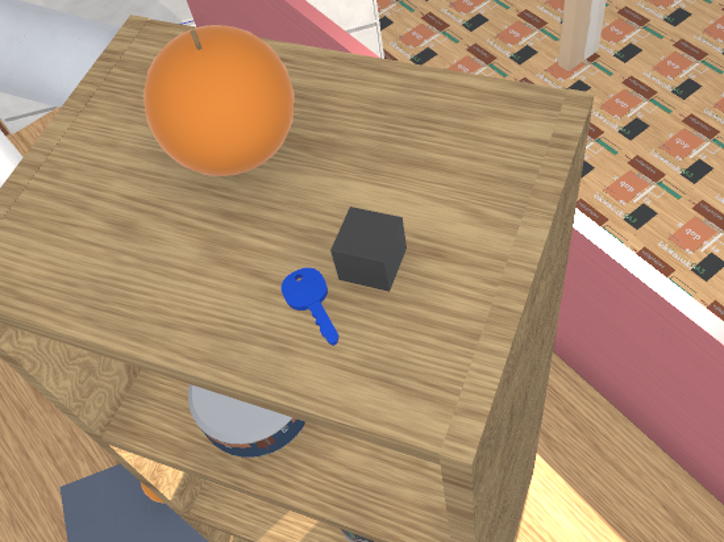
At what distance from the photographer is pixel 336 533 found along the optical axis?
28.37 inches

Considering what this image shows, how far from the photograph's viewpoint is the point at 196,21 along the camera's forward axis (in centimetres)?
149.9

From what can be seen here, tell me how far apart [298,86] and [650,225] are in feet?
5.432

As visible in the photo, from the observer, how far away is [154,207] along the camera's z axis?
1.417ft

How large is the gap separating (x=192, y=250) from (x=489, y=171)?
0.160 m

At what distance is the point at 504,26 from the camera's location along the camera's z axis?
7.901 ft

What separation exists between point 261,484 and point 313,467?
0.039 metres

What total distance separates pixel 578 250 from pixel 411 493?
41.5cm

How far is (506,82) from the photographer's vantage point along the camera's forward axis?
0.449 m

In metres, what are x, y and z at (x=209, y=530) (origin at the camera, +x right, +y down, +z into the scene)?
(-0.157, 0.269, 0.805)

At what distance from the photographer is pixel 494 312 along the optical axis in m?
0.367

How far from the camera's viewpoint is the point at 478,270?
382mm

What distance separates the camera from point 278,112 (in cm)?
40.0

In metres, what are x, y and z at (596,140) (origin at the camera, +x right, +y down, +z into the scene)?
(0.628, -0.349, 2.118)
